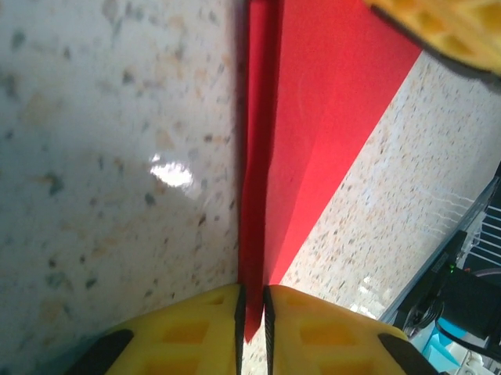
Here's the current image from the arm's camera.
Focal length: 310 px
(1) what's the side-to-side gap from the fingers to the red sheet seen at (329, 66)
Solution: 0.8 inches right
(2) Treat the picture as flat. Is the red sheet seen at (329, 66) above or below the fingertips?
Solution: above
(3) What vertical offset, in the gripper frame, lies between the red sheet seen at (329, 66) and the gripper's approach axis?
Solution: 2.5 inches up
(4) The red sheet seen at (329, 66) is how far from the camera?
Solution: 3.3 inches
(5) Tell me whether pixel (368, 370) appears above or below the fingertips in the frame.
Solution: below
